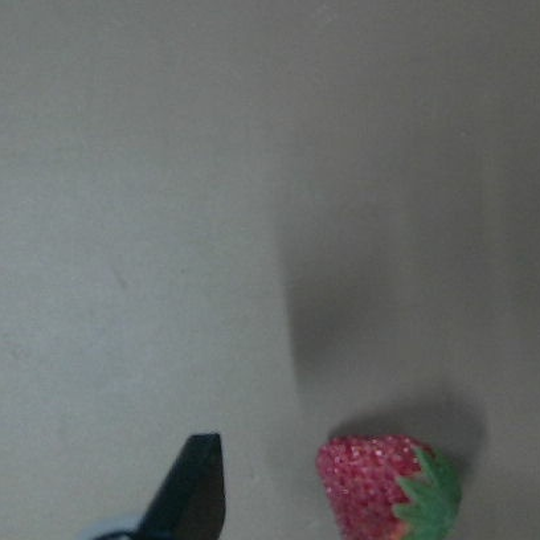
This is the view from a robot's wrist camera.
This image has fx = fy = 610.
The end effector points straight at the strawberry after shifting 0 cm left and 1 cm down.
